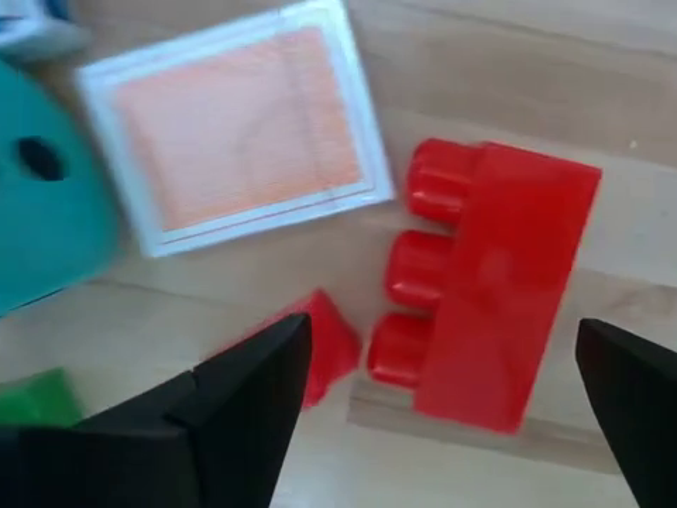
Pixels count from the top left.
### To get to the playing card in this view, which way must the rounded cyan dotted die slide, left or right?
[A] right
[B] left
[A]

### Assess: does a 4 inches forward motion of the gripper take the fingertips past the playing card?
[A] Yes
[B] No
[A]

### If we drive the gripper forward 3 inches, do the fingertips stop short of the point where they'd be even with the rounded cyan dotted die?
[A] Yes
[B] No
[B]

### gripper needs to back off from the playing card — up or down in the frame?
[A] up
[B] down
[B]

